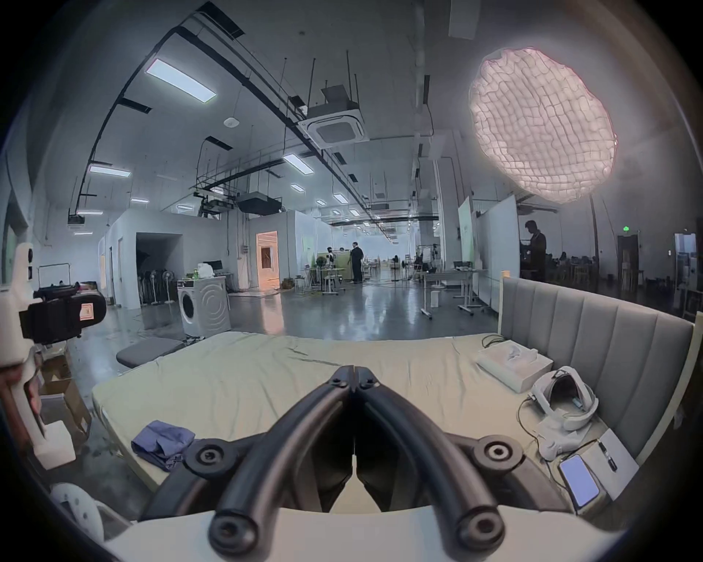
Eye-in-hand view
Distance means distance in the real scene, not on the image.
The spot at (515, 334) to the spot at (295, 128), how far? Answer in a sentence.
It's about 14.6 feet.
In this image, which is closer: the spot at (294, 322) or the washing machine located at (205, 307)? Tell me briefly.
The washing machine located at (205, 307).
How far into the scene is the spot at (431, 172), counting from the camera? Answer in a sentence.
It's 21.0 feet away.
